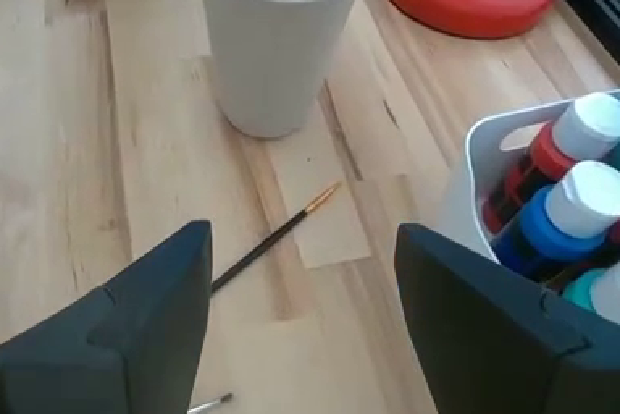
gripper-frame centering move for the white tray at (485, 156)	10.8 centimeters right, 3.3 centimeters down.
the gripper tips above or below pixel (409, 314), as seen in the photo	Above.
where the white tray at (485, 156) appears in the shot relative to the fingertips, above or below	Above.
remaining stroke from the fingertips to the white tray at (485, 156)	16.9 centimeters.
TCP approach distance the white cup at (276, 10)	15.7 centimeters.
